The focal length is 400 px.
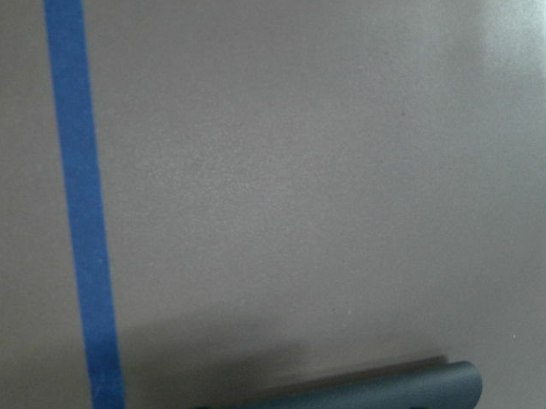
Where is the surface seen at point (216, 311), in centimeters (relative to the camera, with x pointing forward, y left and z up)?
(15.8, 2.2, -4.2)

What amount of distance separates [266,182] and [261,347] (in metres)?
0.072

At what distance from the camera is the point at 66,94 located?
4.73 inches

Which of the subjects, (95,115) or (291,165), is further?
(291,165)

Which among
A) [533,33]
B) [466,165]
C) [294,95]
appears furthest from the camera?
[533,33]

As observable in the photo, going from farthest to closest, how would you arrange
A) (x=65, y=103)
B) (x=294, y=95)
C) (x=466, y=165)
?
(x=466, y=165) > (x=294, y=95) > (x=65, y=103)

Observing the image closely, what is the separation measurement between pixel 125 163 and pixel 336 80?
98mm

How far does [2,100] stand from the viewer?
0.112m

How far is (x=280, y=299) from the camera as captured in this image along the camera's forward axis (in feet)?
0.573

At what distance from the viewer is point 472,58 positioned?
0.226m

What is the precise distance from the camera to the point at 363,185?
0.633 feet

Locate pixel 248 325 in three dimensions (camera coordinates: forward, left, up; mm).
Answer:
(167, 10, -51)

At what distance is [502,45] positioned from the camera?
241mm

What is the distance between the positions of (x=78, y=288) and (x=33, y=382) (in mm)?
32

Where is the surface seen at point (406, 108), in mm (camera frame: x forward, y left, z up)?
(202, -68, 49)

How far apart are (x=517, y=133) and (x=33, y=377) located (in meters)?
0.294

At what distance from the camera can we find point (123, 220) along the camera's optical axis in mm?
134

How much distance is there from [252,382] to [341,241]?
0.075m

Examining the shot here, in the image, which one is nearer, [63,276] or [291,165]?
[63,276]

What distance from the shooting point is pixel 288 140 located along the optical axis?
166mm

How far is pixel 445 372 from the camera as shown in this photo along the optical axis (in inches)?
8.69

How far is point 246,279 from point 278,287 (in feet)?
0.056

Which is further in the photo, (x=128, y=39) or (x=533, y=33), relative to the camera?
(x=533, y=33)
